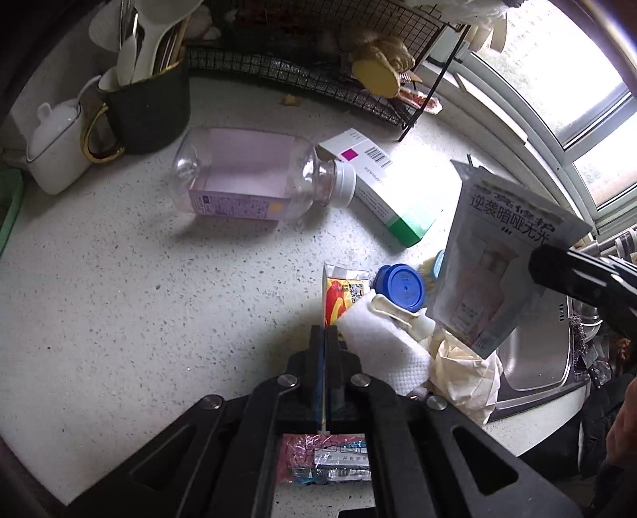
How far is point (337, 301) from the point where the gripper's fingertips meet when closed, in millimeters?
20

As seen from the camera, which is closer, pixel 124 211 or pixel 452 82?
pixel 124 211

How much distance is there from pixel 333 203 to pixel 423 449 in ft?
0.561

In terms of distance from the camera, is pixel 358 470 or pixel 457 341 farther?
pixel 457 341

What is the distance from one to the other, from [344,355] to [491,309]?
8.7 cm

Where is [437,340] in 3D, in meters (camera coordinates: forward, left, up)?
(0.203, -0.106, -0.068)

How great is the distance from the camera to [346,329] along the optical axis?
0.439ft

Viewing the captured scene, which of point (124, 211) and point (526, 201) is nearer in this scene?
point (526, 201)

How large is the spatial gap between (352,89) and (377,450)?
32.0cm

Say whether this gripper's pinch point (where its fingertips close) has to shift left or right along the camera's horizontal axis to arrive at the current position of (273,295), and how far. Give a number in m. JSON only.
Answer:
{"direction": "left", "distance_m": 0.038}

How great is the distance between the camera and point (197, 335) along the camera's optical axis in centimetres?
15.3

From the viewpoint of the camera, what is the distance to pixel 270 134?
0.166 m

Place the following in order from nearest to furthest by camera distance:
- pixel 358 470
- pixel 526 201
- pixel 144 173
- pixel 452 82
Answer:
1. pixel 526 201
2. pixel 358 470
3. pixel 144 173
4. pixel 452 82

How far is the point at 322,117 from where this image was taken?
0.844ft

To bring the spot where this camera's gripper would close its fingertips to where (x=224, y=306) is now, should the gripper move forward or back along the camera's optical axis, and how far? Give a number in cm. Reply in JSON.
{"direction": "forward", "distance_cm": 3.5}

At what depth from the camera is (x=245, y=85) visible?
24.2cm

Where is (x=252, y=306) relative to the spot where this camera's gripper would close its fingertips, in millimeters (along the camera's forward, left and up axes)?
(41, 52, 6)

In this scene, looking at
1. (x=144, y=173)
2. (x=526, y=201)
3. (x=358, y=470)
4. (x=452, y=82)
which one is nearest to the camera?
(x=526, y=201)

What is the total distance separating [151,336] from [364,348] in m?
0.150

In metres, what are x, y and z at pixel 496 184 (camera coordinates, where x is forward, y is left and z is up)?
(0.082, -0.075, 0.036)

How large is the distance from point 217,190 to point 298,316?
0.108 meters

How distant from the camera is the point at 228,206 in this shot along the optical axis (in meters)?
0.161

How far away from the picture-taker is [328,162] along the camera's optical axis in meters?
0.178

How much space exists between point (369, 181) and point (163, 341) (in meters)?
0.216

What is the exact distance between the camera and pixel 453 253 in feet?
0.397

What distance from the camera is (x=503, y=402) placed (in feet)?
0.701

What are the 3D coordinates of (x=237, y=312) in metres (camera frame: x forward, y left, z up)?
(0.167, 0.063, -0.032)
